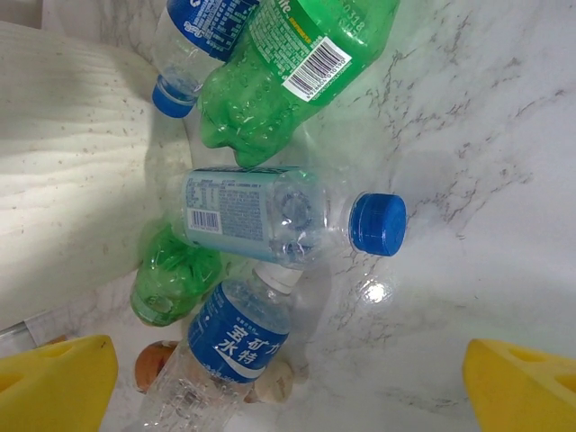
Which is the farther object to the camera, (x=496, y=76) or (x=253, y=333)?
(x=253, y=333)

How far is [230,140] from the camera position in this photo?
21.0 cm

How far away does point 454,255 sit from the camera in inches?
7.70

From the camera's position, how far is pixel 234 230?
0.216 metres

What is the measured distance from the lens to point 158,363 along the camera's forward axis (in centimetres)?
32.8

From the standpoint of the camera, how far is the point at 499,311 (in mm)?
188

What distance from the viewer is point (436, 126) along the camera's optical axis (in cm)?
18.6

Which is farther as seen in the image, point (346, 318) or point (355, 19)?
point (346, 318)

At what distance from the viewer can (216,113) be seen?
0.677 ft

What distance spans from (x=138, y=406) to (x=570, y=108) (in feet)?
1.975

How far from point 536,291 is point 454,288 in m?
0.039

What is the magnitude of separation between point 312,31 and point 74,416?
15.8cm

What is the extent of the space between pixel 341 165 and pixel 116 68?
197mm

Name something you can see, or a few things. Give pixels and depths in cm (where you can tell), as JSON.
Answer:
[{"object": "blue-labelled bottle", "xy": [239, 337], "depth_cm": 22.9}, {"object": "green bottle", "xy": [297, 62], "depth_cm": 16.4}, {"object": "clear blue-capped bottle", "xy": [271, 216]}]

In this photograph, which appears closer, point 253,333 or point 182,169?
point 253,333

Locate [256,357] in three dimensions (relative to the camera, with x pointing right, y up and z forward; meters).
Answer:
(-0.021, -0.093, 0.236)

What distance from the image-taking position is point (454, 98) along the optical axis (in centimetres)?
17.8

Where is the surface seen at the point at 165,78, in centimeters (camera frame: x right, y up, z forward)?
(-8.5, 9.7, 24.5)
